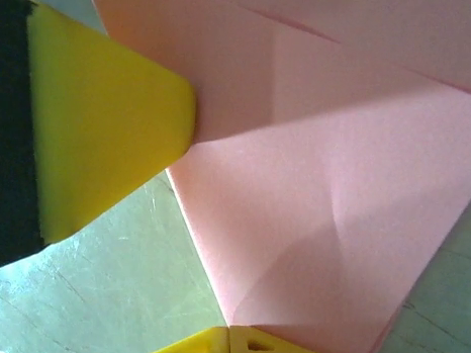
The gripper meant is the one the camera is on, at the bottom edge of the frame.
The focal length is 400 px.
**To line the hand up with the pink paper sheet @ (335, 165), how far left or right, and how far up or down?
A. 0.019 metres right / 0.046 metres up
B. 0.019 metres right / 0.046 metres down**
A

